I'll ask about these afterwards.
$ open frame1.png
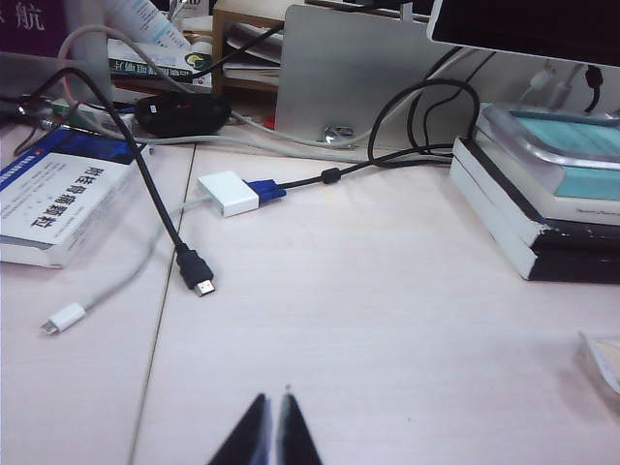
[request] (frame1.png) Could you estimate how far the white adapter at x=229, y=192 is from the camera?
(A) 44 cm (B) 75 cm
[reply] A
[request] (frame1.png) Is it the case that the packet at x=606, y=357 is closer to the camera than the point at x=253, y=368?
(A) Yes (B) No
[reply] B
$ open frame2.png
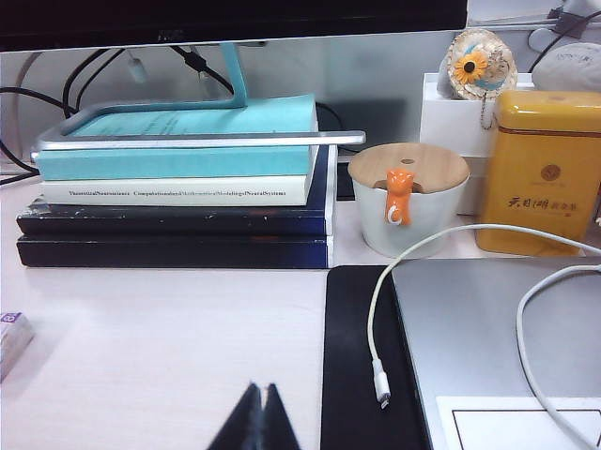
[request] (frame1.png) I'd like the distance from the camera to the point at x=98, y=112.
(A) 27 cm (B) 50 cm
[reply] B
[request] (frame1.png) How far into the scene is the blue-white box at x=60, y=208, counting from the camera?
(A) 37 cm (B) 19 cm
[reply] A
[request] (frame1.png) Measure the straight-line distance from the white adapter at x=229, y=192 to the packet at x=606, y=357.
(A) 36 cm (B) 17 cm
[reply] A
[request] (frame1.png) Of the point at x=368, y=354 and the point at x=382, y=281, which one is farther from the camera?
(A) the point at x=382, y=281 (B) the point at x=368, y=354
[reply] A
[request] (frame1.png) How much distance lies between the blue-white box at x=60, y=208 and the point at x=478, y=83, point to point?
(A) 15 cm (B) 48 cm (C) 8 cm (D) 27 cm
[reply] B
